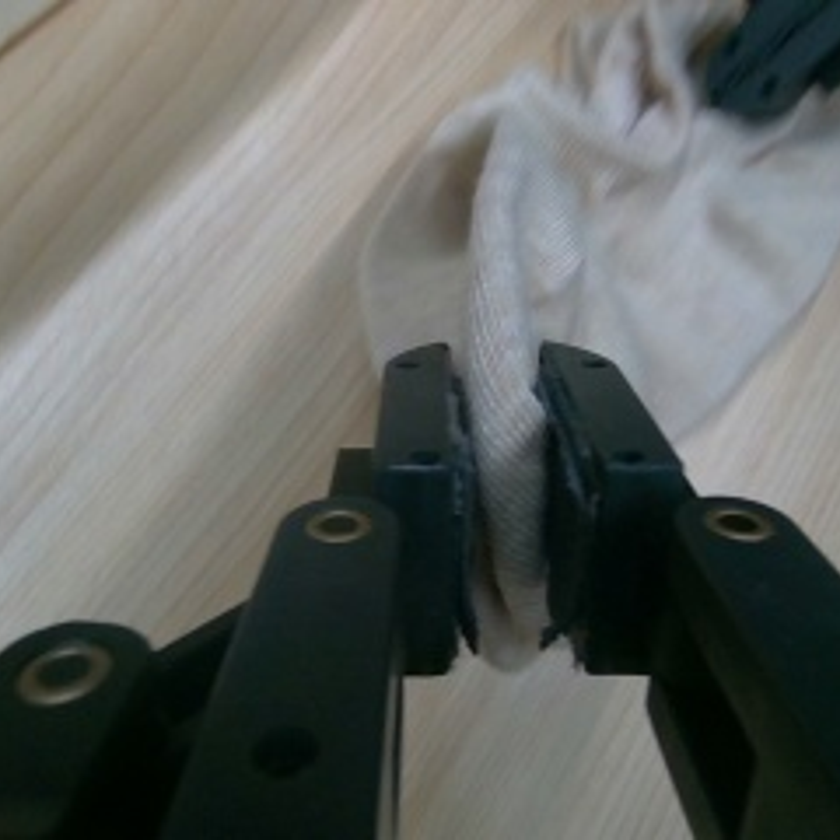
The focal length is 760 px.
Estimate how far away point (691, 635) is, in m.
0.075
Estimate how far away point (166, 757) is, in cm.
6.2
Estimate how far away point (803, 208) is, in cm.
18.4
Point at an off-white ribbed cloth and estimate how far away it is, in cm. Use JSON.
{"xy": [614, 222], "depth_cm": 17.0}
